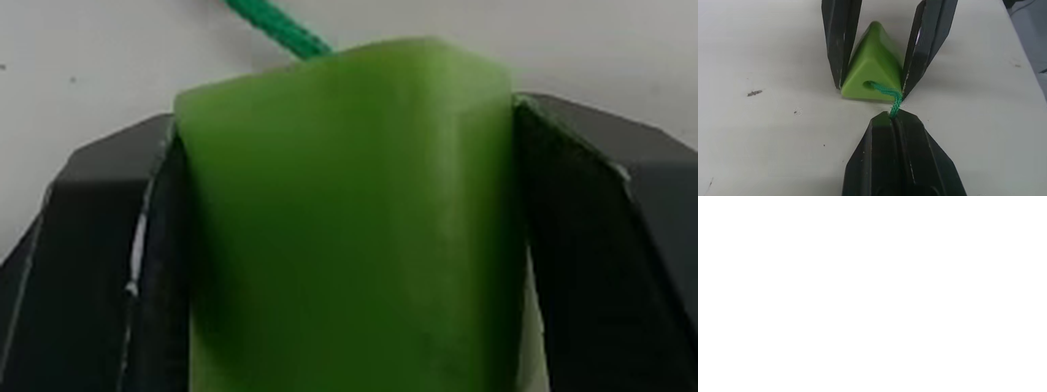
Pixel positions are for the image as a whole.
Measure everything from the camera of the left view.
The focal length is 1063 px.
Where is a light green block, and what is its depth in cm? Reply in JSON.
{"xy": [350, 233], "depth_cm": 8.1}
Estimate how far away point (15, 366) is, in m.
0.064
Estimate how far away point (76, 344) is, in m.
0.065
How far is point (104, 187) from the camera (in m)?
0.078
